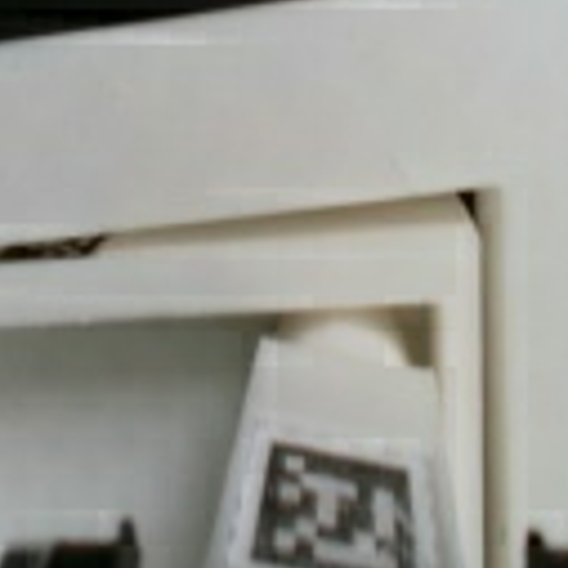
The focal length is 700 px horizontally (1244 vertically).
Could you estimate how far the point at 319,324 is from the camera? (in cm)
12.6 centimeters.
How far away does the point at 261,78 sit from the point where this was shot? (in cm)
11.9 centimeters.
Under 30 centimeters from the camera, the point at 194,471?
Yes.
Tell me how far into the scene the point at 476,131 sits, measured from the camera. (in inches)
4.6 inches.
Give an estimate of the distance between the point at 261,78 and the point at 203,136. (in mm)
12 millimeters.
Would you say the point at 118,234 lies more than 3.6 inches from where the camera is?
Yes.
